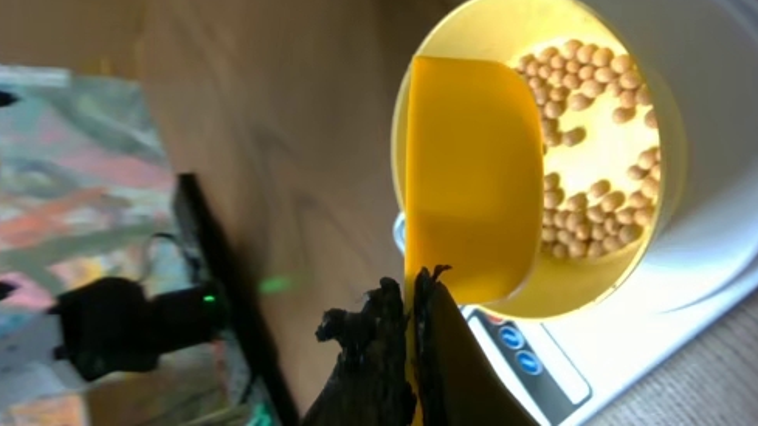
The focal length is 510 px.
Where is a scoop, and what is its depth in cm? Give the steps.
Pixel: (472, 144)
Edges: (471, 303), (477, 61)
Size in pixels = √((477 - 471)² + (303 - 61)²) = 242 px
True size ≈ 5.8 cm
Distance = focal length × true size / size in pixels = 510 × 5.8 / 242 = 12.2 cm
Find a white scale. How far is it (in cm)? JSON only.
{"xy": [727, 54], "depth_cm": 16.4}
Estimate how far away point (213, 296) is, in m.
0.550
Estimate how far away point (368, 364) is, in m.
0.070
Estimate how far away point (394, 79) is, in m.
0.354
